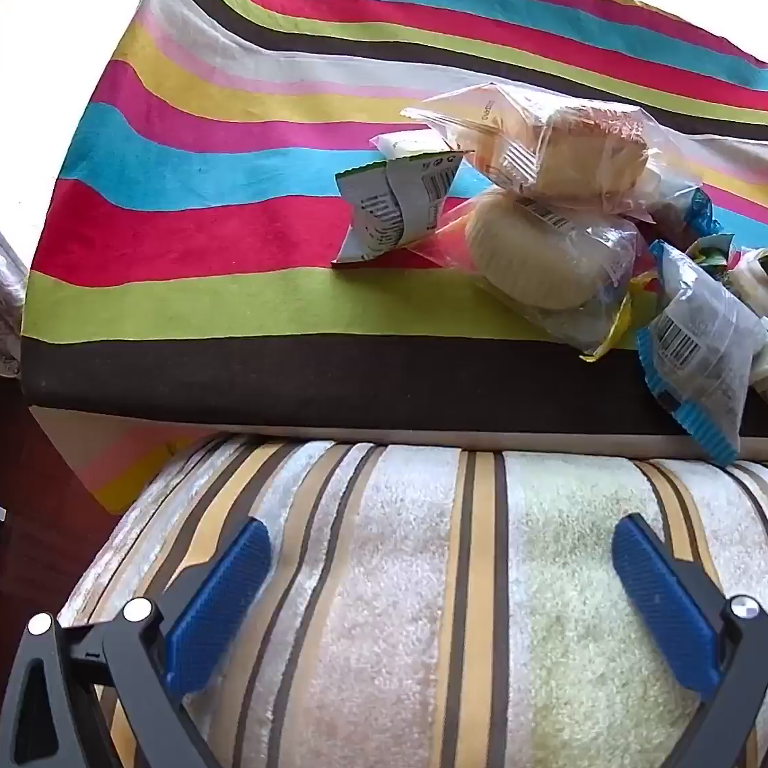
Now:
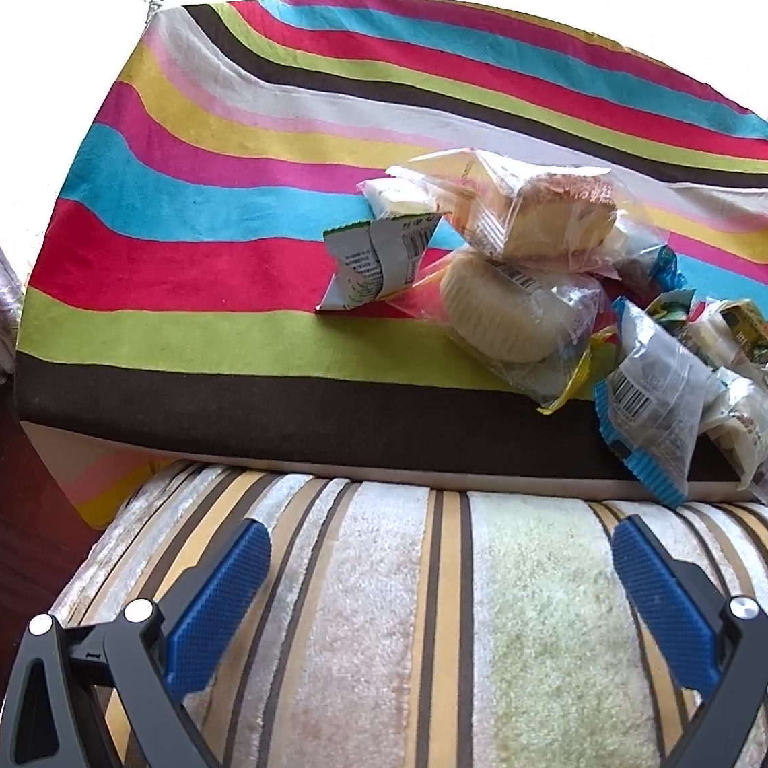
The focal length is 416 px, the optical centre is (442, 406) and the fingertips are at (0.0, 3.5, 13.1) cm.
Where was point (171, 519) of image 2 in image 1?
[186, 497]
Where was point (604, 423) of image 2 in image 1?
[649, 373]
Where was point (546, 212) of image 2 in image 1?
[576, 145]
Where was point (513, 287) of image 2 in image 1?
[545, 227]
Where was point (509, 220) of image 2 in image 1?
[540, 150]
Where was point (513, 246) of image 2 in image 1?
[544, 181]
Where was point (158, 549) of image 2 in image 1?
[172, 530]
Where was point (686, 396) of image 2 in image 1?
[736, 343]
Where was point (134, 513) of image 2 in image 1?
[151, 495]
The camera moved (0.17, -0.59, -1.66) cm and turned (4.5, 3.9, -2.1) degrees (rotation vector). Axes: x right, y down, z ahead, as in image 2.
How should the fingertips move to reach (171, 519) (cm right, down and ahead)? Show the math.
Match in image 1: (186, 497)
Lens distortion: too large to triangulate
Estimated depth ≈ 13.7 cm
Right of the camera ≈ -10.9 cm
Down from the camera ≈ 4.6 cm
Offset = (right, down, depth) - fingertips = (-10.9, 4.6, 13.7) - (0.0, 3.5, 13.1) = (-10.9, 1.1, 0.6) cm
Would closing now pinch that exact spot? no
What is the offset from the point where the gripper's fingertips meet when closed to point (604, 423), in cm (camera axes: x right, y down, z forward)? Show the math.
Match in image 1: (649, 373)
Lens distortion: too large to triangulate
Estimated depth ≈ 18.6 cm
Right of the camera ≈ 7.6 cm
Down from the camera ≈ 0.8 cm
Offset = (right, down, depth) - fingertips = (7.6, 0.8, 18.6) - (0.0, 3.5, 13.1) = (7.6, -2.7, 5.5) cm
Would closing now pinch that exact spot? no
